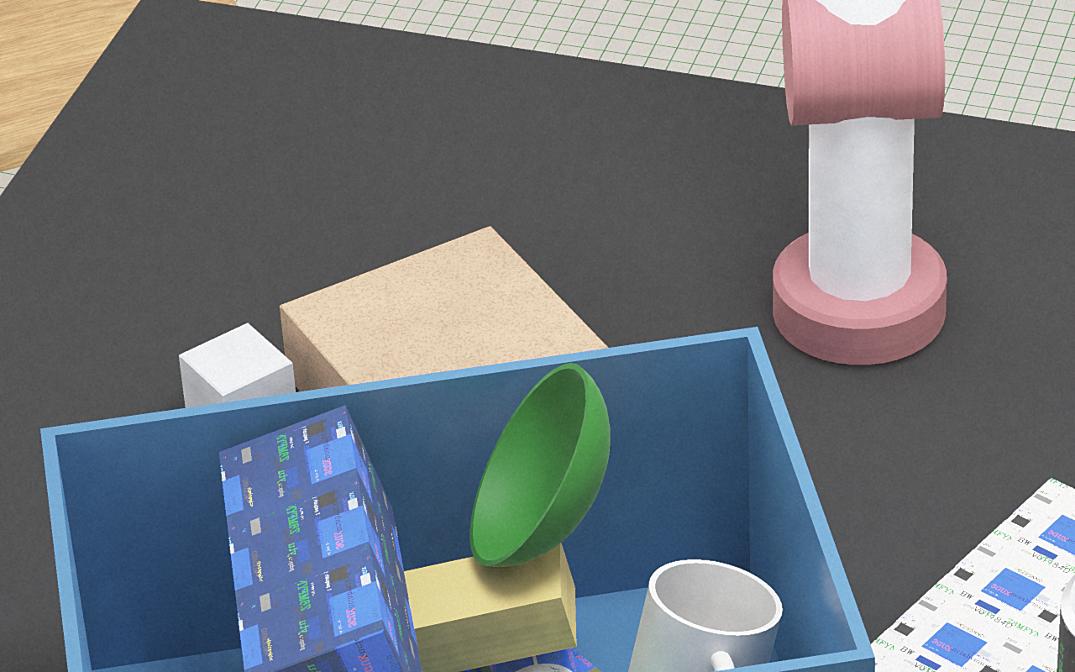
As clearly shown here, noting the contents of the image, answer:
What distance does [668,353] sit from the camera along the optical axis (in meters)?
2.03

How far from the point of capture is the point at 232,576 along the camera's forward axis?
81.74 inches

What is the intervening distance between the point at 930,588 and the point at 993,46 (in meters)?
2.14

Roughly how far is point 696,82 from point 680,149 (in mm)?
74

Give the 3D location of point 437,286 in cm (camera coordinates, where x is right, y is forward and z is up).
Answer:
(-5.9, 227.0, 2.9)

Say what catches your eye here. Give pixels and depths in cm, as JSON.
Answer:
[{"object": "bowl", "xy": [542, 470], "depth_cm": 201.2}]

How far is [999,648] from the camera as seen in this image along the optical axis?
6.759 ft

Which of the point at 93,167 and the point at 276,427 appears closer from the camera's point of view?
the point at 276,427

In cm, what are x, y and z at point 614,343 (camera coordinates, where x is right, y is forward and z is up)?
(4.6, 230.9, -0.4)

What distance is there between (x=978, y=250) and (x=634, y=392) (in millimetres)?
395

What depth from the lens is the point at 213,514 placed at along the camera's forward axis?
6.717ft

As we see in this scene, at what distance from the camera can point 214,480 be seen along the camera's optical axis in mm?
2033

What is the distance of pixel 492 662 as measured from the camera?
1.96 m

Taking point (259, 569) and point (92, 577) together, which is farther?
point (92, 577)

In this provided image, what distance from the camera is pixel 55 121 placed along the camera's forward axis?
2.51 m

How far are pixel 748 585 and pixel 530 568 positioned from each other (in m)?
0.11

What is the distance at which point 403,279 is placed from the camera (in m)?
2.28
